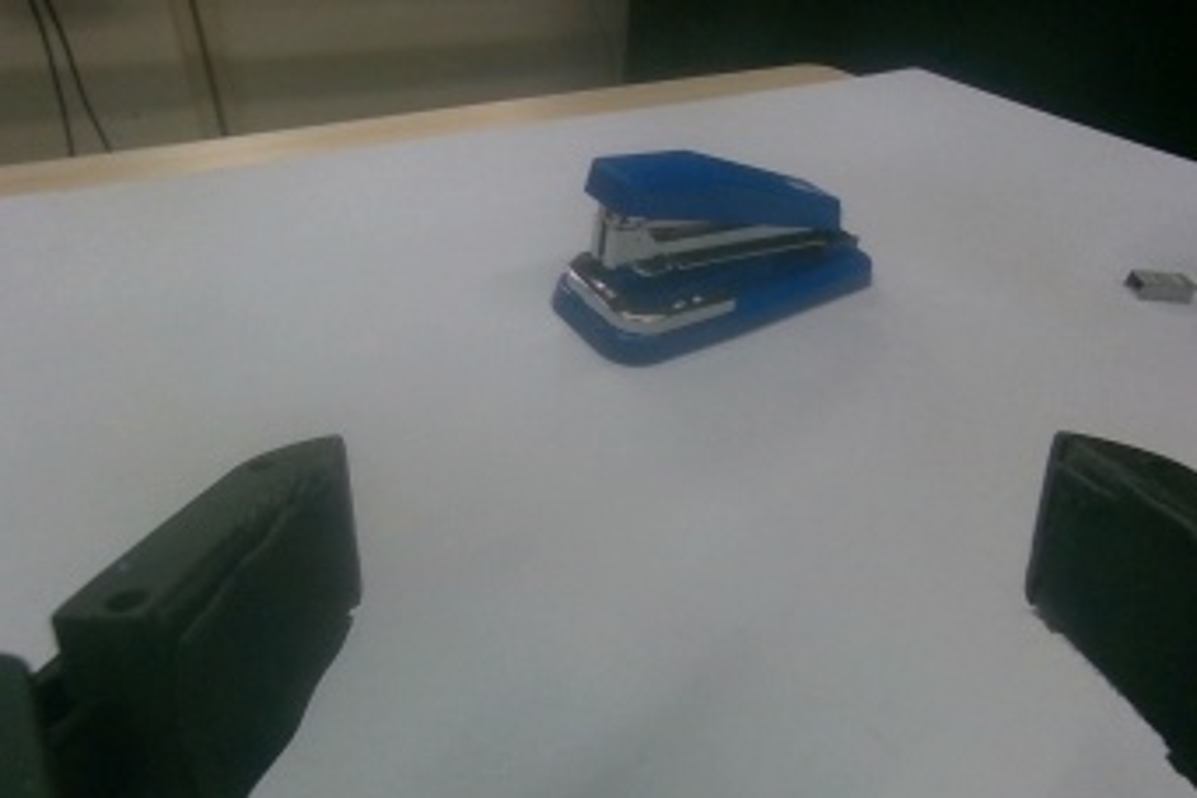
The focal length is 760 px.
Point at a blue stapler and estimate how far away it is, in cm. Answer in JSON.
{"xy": [722, 253], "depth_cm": 28.1}
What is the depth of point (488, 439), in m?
0.23
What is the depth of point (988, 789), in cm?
15.9
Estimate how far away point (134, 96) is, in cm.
122.1
